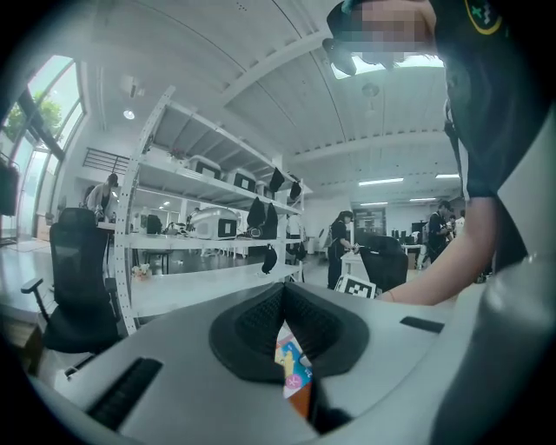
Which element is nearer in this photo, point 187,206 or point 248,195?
point 248,195

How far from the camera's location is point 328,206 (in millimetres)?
5058

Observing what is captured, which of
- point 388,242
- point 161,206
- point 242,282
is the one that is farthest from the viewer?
point 161,206

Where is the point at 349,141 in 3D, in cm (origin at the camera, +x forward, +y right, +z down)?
(213.3, 134.4, -153.1)

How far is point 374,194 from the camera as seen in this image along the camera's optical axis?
4727 mm

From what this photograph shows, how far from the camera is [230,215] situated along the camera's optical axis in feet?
3.426

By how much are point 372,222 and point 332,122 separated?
208.61 inches

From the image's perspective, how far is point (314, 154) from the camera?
2.569 meters

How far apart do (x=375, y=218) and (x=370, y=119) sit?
5075 mm

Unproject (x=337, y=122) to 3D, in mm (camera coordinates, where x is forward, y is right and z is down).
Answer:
(1723, 926, -1587)

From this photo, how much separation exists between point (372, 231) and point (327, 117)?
5.592m

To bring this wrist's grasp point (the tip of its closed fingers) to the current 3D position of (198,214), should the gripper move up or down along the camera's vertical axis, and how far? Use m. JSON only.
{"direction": "up", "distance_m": 0.103}

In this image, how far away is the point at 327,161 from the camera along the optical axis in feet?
9.554

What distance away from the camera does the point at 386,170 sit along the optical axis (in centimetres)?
292.0

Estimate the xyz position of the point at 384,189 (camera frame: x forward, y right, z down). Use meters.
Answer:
(4.205, 4.021, -1.211)

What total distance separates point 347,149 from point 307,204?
10.775 ft

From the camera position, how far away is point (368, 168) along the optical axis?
2952 millimetres

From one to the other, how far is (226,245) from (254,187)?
2.051 ft

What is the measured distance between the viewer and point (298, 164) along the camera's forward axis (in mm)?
3075

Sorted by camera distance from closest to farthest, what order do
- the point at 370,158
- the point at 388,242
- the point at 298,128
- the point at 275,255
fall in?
the point at 388,242 < the point at 275,255 < the point at 298,128 < the point at 370,158

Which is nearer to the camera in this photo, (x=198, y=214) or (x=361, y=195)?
(x=198, y=214)

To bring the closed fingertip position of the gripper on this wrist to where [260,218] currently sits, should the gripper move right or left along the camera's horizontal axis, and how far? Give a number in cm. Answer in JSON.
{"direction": "left", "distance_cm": 17.5}

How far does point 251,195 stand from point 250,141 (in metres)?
1.448

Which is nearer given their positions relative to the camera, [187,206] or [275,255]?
[275,255]

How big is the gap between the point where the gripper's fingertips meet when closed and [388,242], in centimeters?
113.3

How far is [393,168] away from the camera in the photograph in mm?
2717

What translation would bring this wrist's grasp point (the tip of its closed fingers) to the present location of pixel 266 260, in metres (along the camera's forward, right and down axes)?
(1.115, -0.140, 0.331)
